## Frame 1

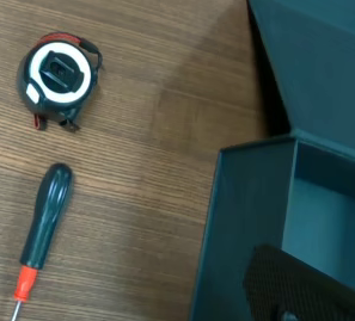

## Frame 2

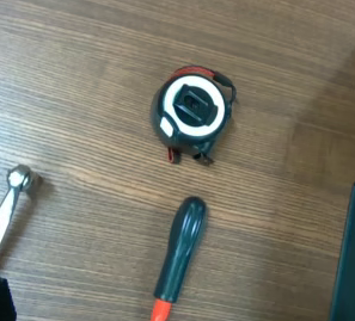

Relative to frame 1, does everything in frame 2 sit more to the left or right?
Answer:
right
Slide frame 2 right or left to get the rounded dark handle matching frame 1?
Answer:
left
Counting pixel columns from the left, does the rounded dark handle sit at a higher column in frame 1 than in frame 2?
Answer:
no
